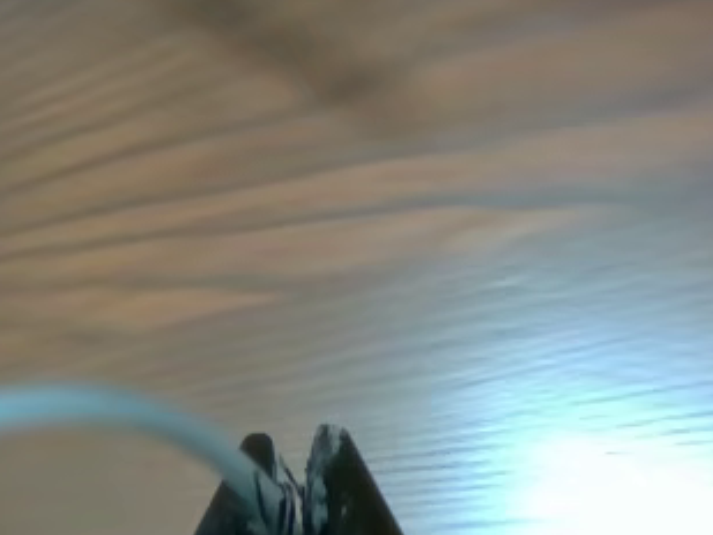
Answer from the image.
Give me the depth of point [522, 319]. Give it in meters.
0.210 m
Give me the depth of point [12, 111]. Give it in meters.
0.259 m
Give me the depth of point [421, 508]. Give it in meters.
0.235 m
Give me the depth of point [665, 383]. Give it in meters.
0.201 m
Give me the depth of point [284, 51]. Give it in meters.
0.216 m
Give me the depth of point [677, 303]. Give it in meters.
0.195 m
